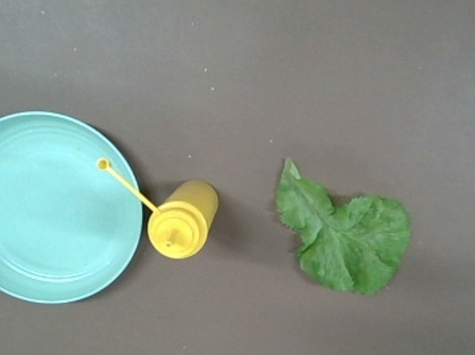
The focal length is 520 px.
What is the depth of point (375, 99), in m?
0.540
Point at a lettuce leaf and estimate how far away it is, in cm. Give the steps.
Location: (354, 247)
Endpoints: (280, 212), (401, 259)
Size in the image = sqrt((401 - 280)^2 + (259 - 212)^2) = 130 px
Actual size ≈ 14.2 cm
Distance = focal length * actual size / size in the image = 520 * 14.2 / 130 = 56.8 cm
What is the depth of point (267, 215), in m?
0.561
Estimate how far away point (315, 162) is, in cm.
55.1
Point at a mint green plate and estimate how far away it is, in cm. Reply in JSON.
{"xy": [44, 224], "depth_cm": 54.7}
